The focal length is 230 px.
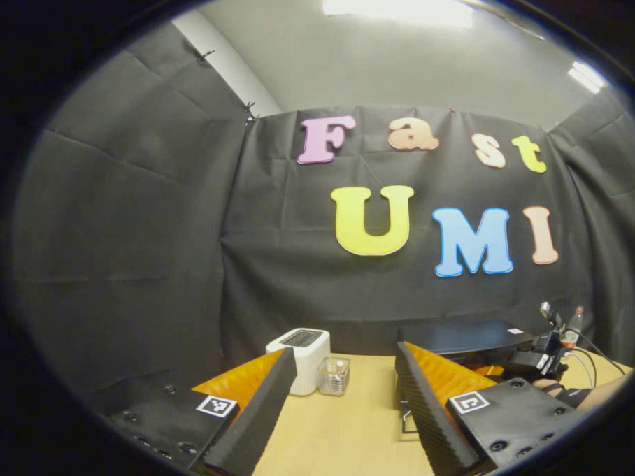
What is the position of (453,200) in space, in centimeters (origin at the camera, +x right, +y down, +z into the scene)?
(57.6, -19.3, 81.6)

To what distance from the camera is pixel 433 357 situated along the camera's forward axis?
0.104 meters

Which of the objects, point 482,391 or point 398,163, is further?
point 398,163

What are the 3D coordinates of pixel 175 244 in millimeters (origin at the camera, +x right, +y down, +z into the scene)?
(-521, 18, 693)

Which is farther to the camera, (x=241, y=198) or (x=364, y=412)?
(x=241, y=198)

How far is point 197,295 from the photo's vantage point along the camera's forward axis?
755 millimetres

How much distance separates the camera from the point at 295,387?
0.457m

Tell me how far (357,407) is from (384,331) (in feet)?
1.296

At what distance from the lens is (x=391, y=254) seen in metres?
0.824

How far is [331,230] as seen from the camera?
0.891 metres

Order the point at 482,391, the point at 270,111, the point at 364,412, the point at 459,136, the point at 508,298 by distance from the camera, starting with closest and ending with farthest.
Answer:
1. the point at 482,391
2. the point at 364,412
3. the point at 508,298
4. the point at 459,136
5. the point at 270,111

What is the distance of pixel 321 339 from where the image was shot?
0.591 m

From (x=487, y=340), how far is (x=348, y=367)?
15.06 inches

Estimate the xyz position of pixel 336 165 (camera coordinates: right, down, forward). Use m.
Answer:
(0.078, -0.376, 0.963)

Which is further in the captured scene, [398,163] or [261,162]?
[261,162]

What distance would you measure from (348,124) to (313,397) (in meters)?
1.293

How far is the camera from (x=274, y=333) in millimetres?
851

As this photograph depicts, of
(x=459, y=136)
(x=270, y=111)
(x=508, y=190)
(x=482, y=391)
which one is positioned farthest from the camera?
(x=270, y=111)

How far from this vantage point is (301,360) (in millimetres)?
464

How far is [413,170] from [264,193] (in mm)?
683

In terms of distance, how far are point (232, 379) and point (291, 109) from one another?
3.143 metres

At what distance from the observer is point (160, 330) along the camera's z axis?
22.01 inches

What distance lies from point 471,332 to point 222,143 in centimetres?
127.7
